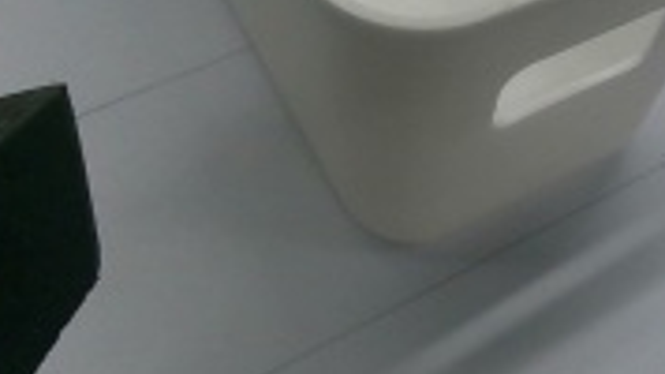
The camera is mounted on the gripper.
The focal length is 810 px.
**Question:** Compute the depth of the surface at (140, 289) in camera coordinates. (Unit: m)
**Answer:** 0.211 m

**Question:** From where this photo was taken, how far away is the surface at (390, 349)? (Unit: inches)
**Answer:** 7.8 in

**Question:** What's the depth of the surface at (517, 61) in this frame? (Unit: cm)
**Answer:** 14.2 cm

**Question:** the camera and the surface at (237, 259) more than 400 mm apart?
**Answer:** No

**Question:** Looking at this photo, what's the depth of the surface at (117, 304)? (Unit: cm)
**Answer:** 20.9 cm

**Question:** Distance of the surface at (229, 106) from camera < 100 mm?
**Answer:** No

